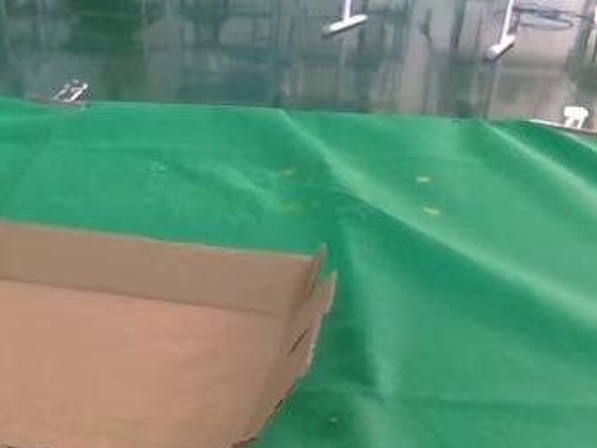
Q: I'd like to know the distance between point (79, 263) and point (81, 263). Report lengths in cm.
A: Looks like 0.1 centimeters.
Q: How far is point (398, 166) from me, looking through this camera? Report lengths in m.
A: It's roughly 0.602 meters from the lens.
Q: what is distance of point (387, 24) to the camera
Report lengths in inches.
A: Point (387, 24) sits about 144.8 inches away.
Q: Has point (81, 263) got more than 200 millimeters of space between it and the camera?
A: yes
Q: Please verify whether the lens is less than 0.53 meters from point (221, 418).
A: yes
